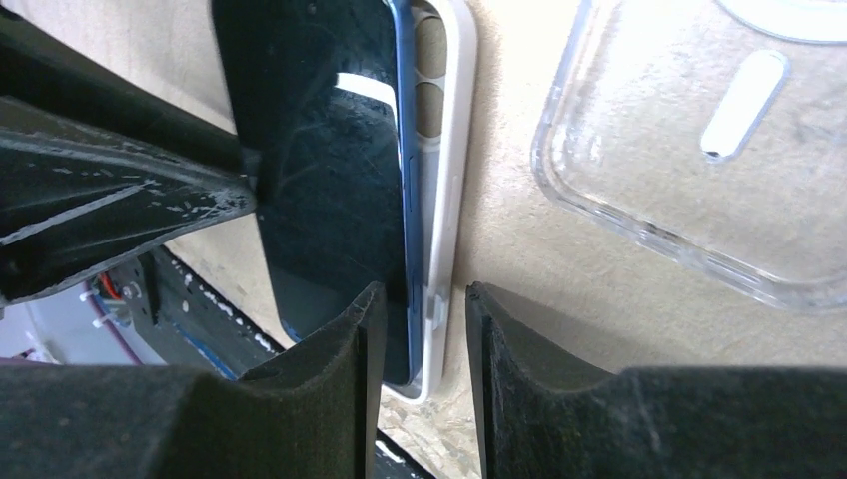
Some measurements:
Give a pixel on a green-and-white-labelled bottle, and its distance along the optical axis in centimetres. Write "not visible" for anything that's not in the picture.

not visible

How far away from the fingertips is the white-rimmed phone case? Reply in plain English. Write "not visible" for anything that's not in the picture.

About 5.1 cm from the white-rimmed phone case.

